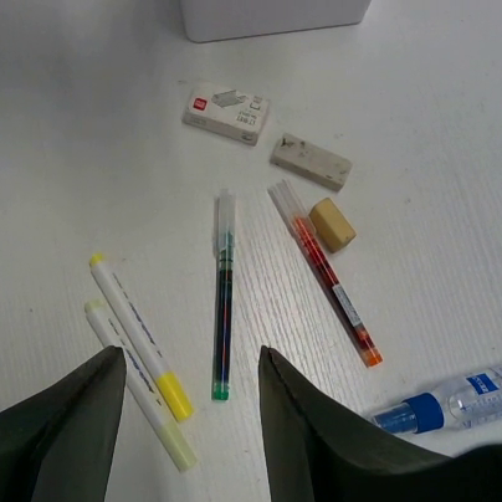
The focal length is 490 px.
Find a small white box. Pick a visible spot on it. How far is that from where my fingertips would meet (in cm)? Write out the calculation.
Where the fingertips would meet: pixel (190, 359), depth ≈ 14.9 cm
Small white box: pixel (224, 111), depth ≈ 34.3 cm
Forward = object depth − fingertip depth = 34.3 − 14.9 = 19.4 cm
Right of the fingertips ≈ 1.5 cm
Down from the fingertips ≈ -15.4 cm
Distance = √(forward² + right² + down²) = √(19.4² + 1.5² + (-15.4)²) = 24.8 cm
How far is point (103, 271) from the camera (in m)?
0.322
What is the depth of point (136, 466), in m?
0.303
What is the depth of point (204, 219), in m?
0.340
